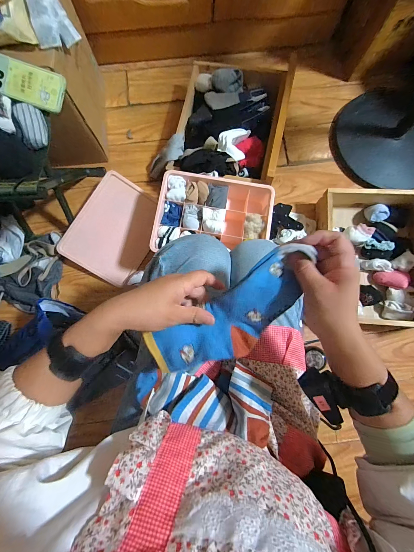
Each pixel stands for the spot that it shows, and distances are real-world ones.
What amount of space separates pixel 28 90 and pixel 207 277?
57.2 centimetres

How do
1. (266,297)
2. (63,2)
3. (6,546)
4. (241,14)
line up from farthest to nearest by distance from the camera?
(241,14) > (63,2) > (266,297) > (6,546)

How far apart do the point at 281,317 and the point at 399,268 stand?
58.3 cm

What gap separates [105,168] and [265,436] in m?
0.854

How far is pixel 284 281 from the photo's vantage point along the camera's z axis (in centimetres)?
29.3

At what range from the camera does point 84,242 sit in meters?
0.749

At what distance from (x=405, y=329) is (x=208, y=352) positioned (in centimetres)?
77.3

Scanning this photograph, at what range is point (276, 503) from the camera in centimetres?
20.4

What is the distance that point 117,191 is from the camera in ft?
2.513

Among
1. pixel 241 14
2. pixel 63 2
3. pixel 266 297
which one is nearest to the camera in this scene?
pixel 266 297

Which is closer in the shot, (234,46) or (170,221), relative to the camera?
(170,221)

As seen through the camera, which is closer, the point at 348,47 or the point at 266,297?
the point at 266,297

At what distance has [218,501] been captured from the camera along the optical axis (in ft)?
0.651

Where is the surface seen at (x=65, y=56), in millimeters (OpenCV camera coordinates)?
(-330, -513, 571)

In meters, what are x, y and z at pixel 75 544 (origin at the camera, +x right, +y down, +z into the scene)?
(-0.099, 0.201, 0.183)

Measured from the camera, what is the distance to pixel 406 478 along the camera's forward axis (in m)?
0.248

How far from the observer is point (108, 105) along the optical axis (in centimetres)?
86.4

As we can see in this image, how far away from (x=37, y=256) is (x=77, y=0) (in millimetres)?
729

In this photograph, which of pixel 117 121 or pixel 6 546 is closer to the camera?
pixel 6 546

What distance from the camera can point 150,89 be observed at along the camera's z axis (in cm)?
88.4

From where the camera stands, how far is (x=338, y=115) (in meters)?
0.889

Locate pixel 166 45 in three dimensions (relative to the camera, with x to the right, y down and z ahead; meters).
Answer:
(-0.141, -0.800, 0.848)

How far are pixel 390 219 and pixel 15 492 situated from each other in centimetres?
105.0
